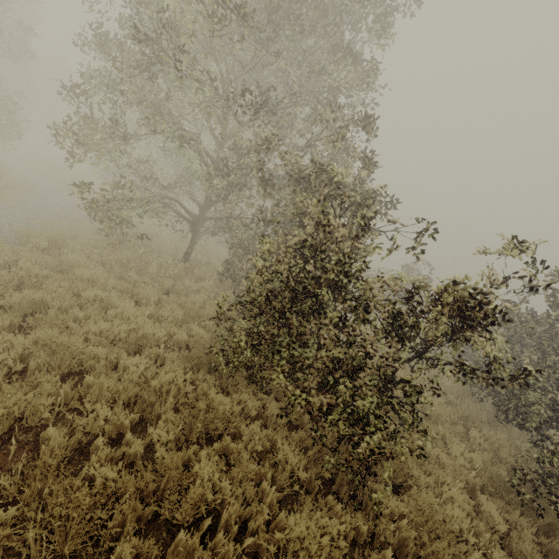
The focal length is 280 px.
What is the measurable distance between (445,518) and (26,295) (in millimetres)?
7989

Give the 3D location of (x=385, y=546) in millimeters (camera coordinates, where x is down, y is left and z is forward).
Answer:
(3714, -1477, 3891)

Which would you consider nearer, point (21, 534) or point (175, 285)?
point (21, 534)

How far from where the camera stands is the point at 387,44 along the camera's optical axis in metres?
7.90

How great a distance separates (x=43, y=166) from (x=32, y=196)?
40.4ft

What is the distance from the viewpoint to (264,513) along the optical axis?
360 cm

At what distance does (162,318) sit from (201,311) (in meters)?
0.98

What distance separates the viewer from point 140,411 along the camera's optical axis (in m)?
4.39

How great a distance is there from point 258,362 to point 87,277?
5.69 metres

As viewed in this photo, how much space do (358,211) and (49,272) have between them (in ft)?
25.4

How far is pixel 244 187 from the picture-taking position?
29.3 ft

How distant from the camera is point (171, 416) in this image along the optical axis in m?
4.42

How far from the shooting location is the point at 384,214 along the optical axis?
725cm

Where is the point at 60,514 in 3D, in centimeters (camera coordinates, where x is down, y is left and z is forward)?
(223, 208, 266)

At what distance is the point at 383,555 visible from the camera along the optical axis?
375 centimetres

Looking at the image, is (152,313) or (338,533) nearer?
(338,533)

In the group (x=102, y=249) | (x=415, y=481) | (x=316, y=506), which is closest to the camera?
(x=316, y=506)

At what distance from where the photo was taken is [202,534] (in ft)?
10.8

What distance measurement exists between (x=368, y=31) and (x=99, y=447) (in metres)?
11.2

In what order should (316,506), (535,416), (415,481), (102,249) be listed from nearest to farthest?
(316,506), (415,481), (535,416), (102,249)

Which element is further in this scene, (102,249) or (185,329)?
(102,249)
